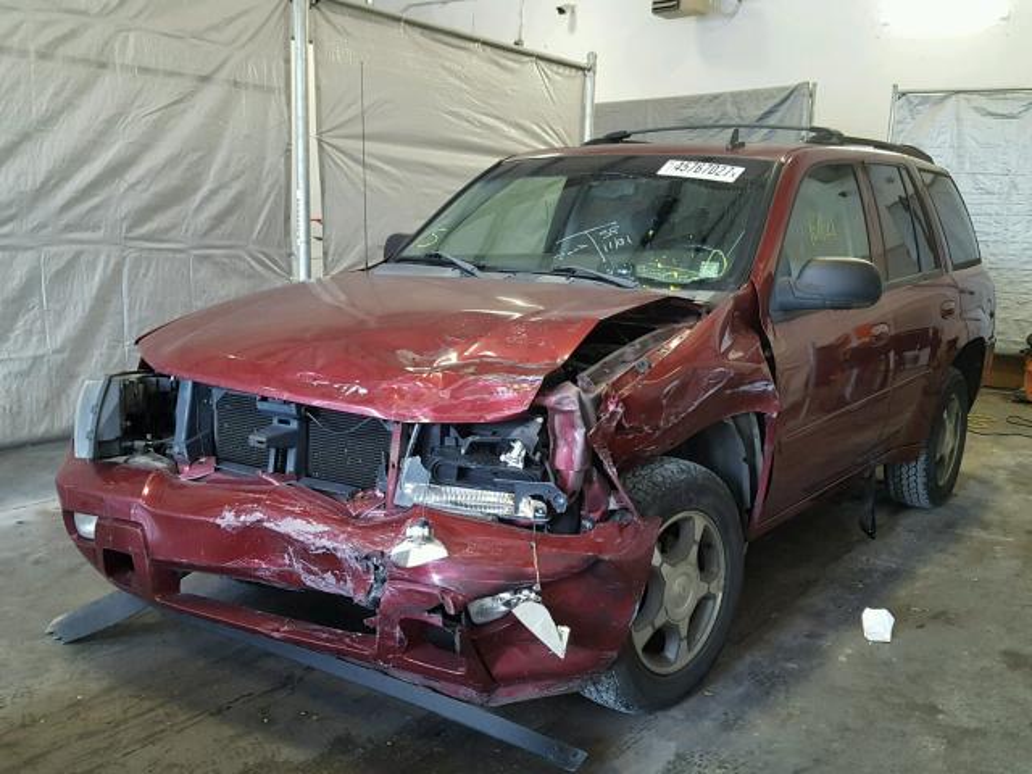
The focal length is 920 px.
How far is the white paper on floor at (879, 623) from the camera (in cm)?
327.7
